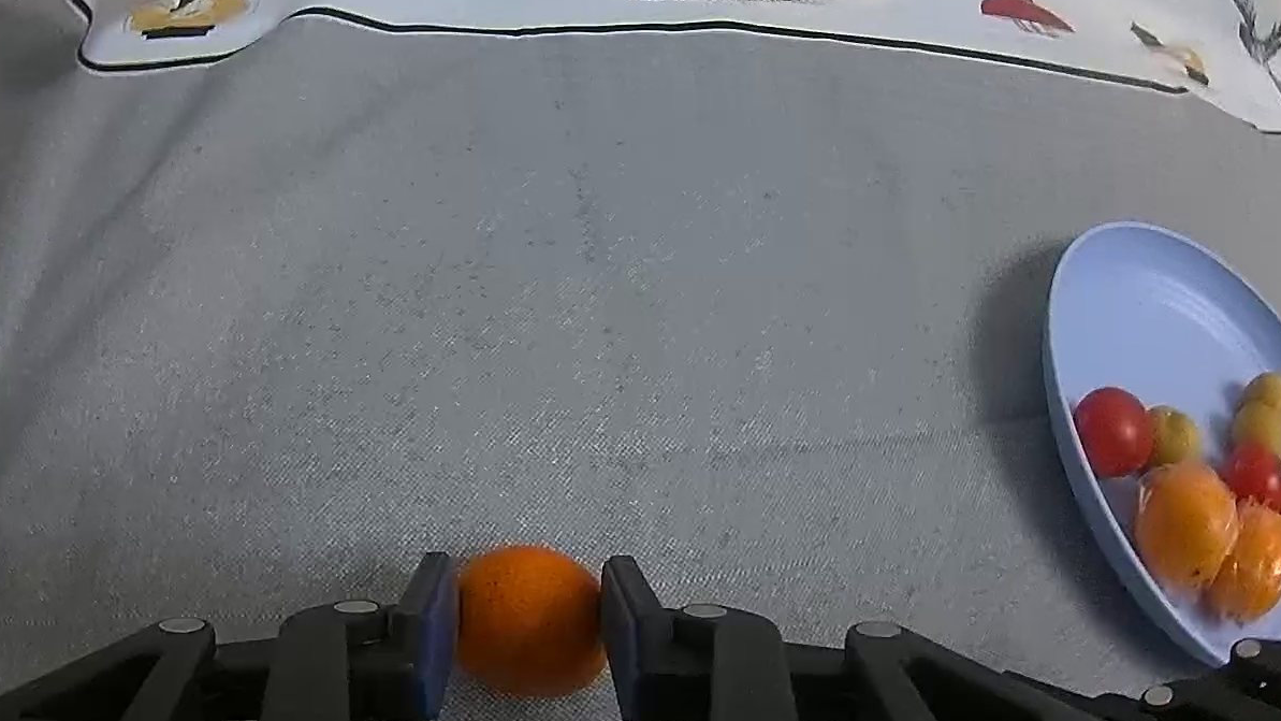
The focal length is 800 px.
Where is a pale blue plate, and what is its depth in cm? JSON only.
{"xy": [1148, 315], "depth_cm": 26.4}
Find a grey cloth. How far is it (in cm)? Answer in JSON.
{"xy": [57, 358], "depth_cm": 21.9}
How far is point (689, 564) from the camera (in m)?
0.20
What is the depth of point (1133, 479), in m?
0.22
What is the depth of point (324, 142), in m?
0.27
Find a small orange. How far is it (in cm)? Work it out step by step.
Pixel: (528, 601)
Opposite edges: (531, 546), (531, 695)
Size in the image = 695 - 546 = 149 px
Real size ≈ 3.0 cm
Distance from the camera = focal length · real size / size in the image = 800 · 3.0 / 149 = 16.1 cm
